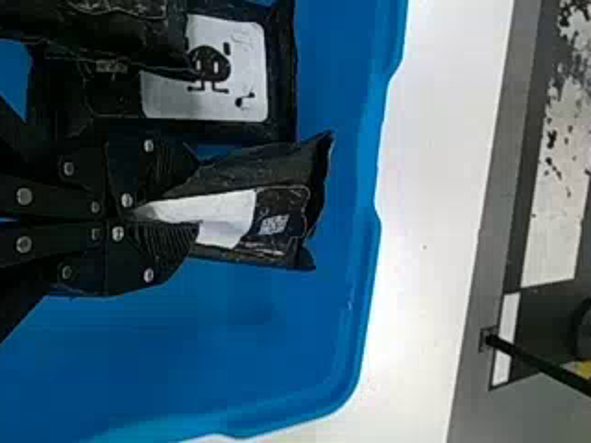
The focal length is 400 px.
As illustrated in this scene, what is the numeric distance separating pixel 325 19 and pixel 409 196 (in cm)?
15.1

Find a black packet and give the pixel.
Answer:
[290,168]

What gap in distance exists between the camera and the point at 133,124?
204 mm

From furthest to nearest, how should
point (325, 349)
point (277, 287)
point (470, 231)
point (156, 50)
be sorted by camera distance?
point (470, 231) > point (277, 287) > point (325, 349) > point (156, 50)

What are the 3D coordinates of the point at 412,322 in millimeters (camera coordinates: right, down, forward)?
(105, 90, 350)

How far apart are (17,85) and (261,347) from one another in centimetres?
19.6

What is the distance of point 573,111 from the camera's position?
1.602 m

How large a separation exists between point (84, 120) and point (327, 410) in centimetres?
20.0

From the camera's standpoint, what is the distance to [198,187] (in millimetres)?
166

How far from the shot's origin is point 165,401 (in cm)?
21.0

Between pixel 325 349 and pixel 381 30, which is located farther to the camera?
pixel 325 349

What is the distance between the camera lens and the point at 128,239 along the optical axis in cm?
15.0

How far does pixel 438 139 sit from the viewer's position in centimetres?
32.7

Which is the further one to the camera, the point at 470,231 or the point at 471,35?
the point at 470,231

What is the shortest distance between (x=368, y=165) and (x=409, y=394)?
0.813 ft

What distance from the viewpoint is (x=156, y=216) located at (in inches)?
6.20

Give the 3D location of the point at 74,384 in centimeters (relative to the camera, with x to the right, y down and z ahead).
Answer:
(-11.2, 8.3, 21.1)

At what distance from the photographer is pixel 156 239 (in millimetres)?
157
